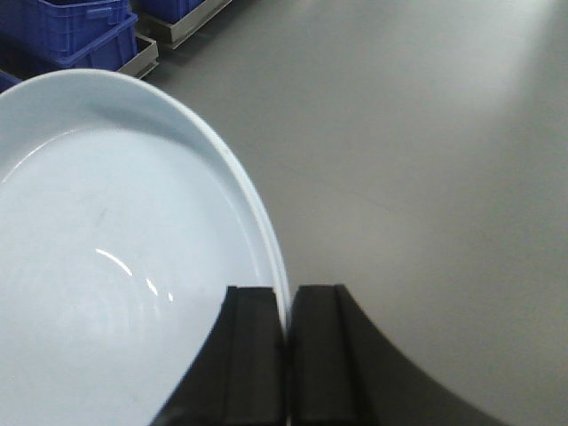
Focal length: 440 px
[INFO] camera depth of the plate at x=107, y=249: 0.5 feet
[INFO] camera depth of the surface at x=540, y=250: 4.8 feet
[INFO] camera depth of the surface at x=351, y=227: 3.9 feet
[INFO] camera depth of the surface at x=428, y=271: 4.2 feet
[INFO] camera depth of the surface at x=226, y=189: 0.5 feet
[INFO] camera depth of the surface at x=500, y=303: 4.3 feet
